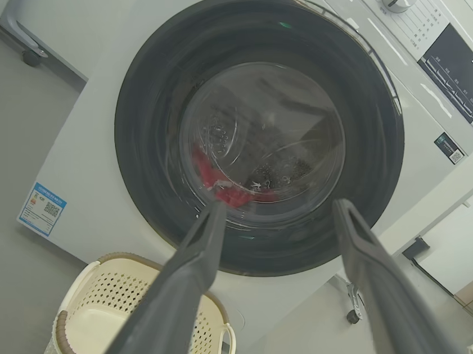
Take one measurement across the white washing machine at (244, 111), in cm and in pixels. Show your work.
Actual span ~ 48.2 cm
Edges: (118, 33), (405, 211)
Span in the image = sqrt((405 - 118)**2 + (211 - 33)**2) = 338 px
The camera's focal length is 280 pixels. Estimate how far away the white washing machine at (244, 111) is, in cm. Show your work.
Distance = focal length * actual span / span in the image = 280 * 48.2 / 338 = 39.9 cm
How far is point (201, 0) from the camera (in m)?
0.316
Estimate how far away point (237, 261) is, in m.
0.441
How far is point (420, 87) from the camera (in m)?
0.371
